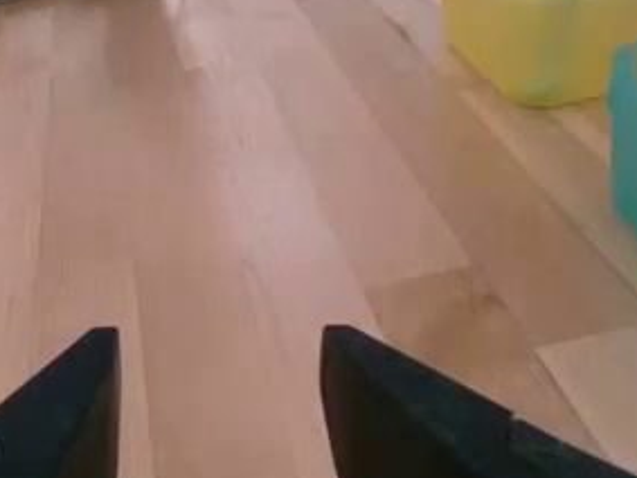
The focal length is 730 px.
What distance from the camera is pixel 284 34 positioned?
1.686 feet

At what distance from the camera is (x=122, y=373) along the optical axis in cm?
28.1

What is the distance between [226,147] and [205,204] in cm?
5.3

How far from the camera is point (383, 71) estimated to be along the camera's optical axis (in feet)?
1.50

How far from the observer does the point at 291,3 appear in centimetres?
55.6

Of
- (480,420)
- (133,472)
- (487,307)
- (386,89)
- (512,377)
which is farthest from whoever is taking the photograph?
(386,89)

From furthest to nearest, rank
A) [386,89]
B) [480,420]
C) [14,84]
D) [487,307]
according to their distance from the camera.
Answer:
[14,84] → [386,89] → [487,307] → [480,420]

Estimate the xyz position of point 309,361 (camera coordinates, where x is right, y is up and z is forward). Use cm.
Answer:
(-0.5, -4.6, 28.2)

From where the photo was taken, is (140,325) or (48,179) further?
(48,179)

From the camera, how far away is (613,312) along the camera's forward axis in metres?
0.30

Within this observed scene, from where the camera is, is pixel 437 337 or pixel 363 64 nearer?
pixel 437 337

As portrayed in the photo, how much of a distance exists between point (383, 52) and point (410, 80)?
4.0 cm

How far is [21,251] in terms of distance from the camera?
346 mm

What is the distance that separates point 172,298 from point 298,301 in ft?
0.18

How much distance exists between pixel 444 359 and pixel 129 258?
149 mm

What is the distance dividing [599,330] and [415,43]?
0.830ft

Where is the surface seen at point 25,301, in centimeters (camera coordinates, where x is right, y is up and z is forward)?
(-13.4, -2.9, 31.8)

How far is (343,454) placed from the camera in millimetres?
98

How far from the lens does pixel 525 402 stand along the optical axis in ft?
0.87

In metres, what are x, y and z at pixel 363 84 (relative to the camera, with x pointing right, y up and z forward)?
(0.025, 0.092, 0.448)

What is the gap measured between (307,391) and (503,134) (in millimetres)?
190

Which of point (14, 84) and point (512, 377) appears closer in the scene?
point (512, 377)

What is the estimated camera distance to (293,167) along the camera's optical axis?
386 mm
